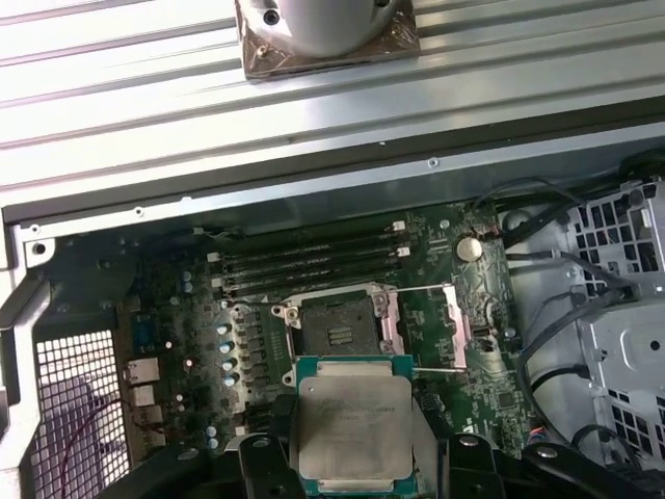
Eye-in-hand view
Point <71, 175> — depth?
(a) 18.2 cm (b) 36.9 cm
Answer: (b) 36.9 cm
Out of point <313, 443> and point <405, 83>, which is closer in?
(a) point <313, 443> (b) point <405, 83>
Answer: (a) point <313, 443>
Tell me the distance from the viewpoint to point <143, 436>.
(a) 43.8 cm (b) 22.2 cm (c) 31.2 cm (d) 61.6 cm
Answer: (c) 31.2 cm
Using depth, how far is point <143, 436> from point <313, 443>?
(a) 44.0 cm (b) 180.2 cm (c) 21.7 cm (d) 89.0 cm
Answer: (c) 21.7 cm
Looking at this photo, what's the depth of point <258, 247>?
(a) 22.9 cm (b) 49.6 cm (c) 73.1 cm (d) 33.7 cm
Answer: (d) 33.7 cm
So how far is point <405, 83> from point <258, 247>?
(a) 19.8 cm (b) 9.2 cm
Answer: (a) 19.8 cm
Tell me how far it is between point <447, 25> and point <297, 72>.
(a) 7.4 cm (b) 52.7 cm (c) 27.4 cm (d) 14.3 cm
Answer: (d) 14.3 cm
